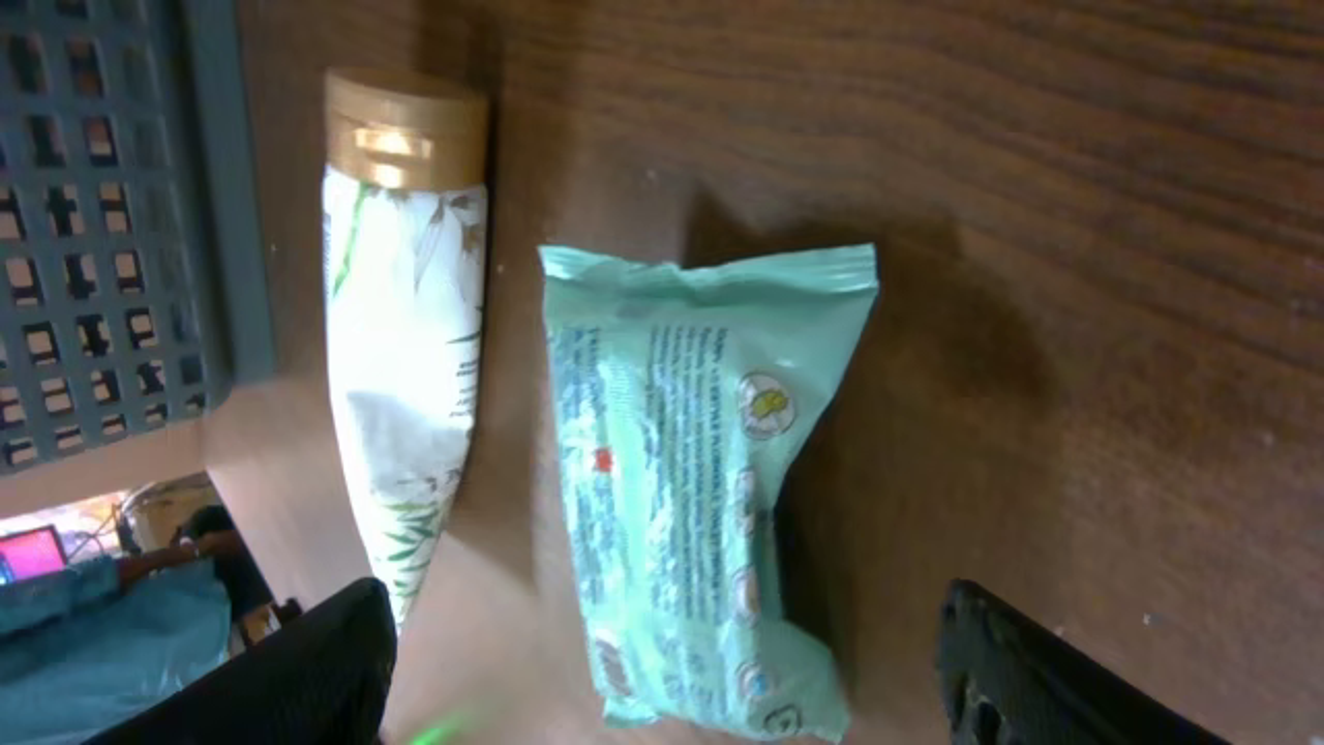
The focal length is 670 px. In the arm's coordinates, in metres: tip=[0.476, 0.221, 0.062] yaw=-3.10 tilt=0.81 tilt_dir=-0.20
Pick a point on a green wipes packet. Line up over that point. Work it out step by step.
Green wipes packet: at (700, 352)
Spot straight below the gripper: (886, 480)
Gap right in the image ~ -0.025 m
Gap up in the image ~ 0.028 m
Image right, in the arm's axes = (cos(yaw), sin(yaw)) = (cos(-3.10), sin(-3.10)) = (-0.999, -0.042)
Image up, in the arm's axes = (-sin(yaw), cos(yaw)) = (0.042, -0.999)
Move = gap right * image right + gap up * image up = -0.025 * (-0.999, -0.042) + 0.028 * (0.042, -0.999) = (0.026, -0.027) m
Goal = tip + move = (0.476, 0.221) + (0.026, -0.027) = (0.502, 0.194) m
Distance to move = sqrt(0.026**2 + (-0.027)**2) = 0.037 m
Lined up before the move (within 0.02 m)? 0.037 >= 0.02, so no
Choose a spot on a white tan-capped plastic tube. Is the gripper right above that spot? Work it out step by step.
White tan-capped plastic tube: at (406, 121)
Spot straight below the gripper: (886, 480)
Gap right in the image ~ -0.137 m
Gap up in the image ~ 0.079 m
Image right, in the arm's axes = (cos(yaw), sin(yaw)) = (cos(-3.10), sin(-3.10)) = (-0.999, -0.042)
Image up, in the arm's axes = (-sin(yaw), cos(yaw)) = (0.042, -0.999)
Move = gap right * image right + gap up * image up = -0.137 * (-0.999, -0.042) + 0.079 * (0.042, -0.999) = (0.140, -0.073) m
Goal = tip + move = (0.476, 0.221) + (0.140, -0.073) = (0.616, 0.148) m
Distance to move = sqrt(0.140**2 + (-0.073)**2) = 0.158 m
Lined up (within 0.02 m)? 0.158 >= 0.02, so no
